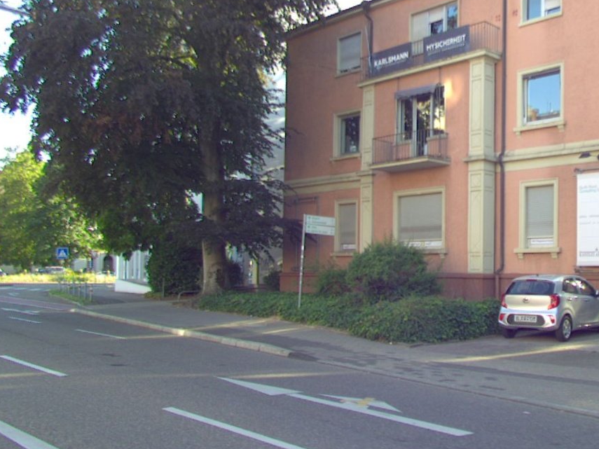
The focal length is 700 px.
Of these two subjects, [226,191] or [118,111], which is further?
[226,191]

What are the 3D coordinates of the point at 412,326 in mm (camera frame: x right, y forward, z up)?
(2484, 15167, -2193)

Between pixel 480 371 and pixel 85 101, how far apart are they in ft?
56.6

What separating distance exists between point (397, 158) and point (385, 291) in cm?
780

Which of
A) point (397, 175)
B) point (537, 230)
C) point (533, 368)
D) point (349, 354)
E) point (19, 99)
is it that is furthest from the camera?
point (19, 99)

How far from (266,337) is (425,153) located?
9.93m

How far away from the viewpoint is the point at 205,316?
2480 cm

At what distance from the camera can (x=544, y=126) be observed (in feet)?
66.1

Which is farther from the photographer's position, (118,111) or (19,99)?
(19,99)

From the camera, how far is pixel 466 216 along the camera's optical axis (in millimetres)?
21722

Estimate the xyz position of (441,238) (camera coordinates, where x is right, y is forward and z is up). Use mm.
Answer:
(4626, 22444, -440)

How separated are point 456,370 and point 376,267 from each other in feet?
18.8

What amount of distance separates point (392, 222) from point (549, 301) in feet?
32.4

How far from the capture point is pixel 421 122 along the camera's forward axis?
26.9 m

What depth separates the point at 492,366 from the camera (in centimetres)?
1193

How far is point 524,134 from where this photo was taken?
20.8 meters

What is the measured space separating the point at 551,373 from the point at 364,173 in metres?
15.3

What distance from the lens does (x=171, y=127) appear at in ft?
93.3

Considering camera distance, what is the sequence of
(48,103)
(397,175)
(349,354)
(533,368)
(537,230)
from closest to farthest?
(533,368), (349,354), (537,230), (48,103), (397,175)

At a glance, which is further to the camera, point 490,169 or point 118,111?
point 118,111

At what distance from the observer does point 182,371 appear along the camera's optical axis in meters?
11.4

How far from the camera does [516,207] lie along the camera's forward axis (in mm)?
20895

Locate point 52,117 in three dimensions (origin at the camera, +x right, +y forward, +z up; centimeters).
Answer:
(-730, 2279, 311)
